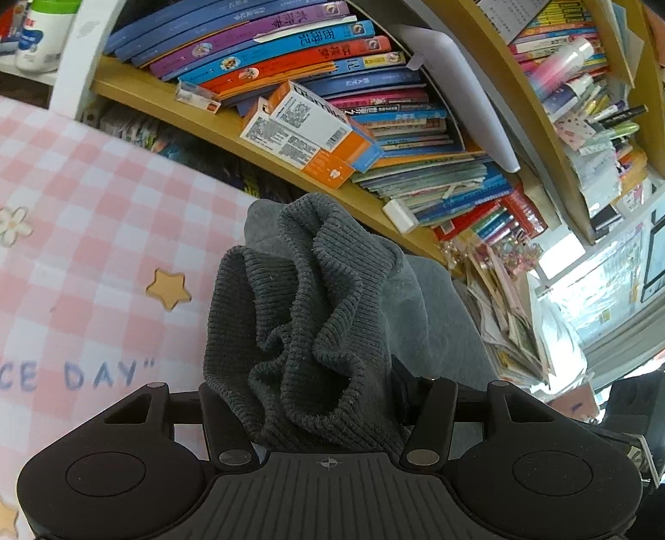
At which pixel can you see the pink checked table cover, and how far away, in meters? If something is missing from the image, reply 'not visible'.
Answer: (86,231), 0.184 m
